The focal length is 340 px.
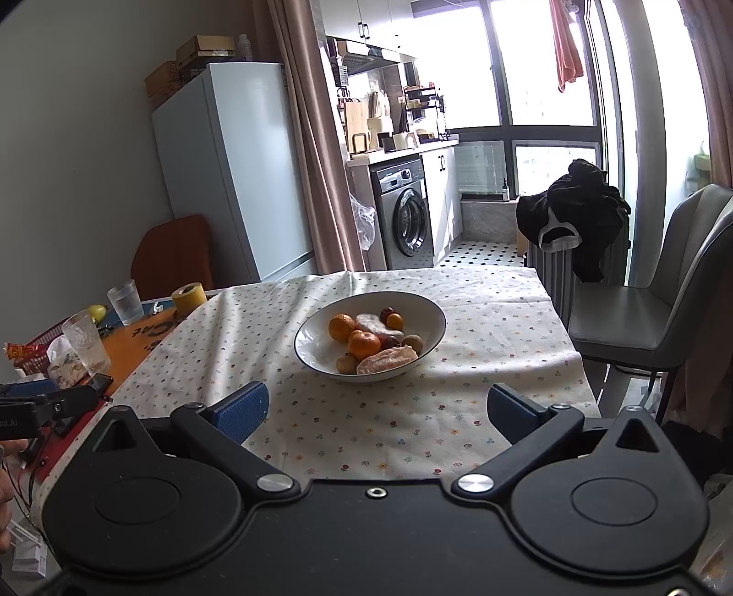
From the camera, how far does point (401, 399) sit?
0.384 meters

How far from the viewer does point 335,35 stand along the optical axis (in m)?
1.513

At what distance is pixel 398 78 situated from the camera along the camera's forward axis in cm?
257.4

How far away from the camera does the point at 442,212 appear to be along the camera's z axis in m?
2.579

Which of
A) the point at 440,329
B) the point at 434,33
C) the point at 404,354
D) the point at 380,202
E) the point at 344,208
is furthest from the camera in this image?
the point at 434,33

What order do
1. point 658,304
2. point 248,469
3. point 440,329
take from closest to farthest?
point 248,469
point 440,329
point 658,304

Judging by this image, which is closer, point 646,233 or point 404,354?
point 404,354

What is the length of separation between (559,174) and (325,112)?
2.098m

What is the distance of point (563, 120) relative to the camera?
7.048 ft

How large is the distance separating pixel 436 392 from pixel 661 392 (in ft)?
3.992

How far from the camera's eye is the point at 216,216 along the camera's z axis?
1209 mm

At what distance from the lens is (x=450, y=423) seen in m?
0.339

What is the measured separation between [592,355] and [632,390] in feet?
2.006

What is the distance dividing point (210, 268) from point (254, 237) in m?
0.214

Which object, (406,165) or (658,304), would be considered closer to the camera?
(658,304)

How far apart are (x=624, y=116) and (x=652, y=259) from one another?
0.927 m

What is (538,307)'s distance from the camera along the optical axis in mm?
499

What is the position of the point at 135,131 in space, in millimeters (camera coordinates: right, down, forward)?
(-1088, -773, 1119)

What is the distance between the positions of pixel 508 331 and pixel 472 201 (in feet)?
8.671

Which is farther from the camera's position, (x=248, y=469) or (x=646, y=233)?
(x=646, y=233)

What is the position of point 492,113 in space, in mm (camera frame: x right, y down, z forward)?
(994, -1601, 2470)

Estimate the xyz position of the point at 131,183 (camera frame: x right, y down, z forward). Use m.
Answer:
(-1.094, -0.532, 1.175)

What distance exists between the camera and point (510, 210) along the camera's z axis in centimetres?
263.3
